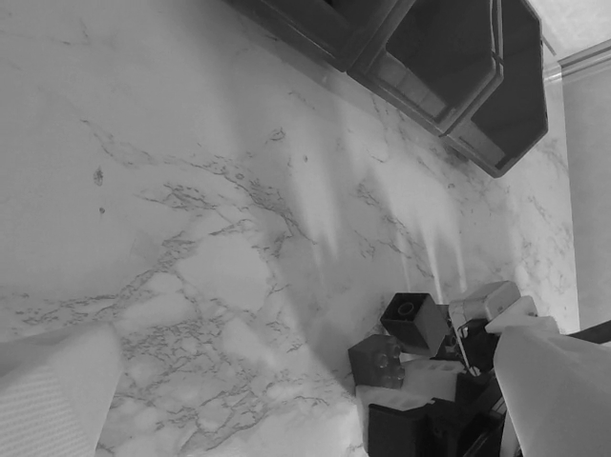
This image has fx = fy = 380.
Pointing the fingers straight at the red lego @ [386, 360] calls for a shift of 5.4 centimeters right and 13.7 centimeters down.
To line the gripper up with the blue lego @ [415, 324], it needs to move 7.8 centimeters right.
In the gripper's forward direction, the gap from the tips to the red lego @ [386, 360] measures 11.3 centimeters.
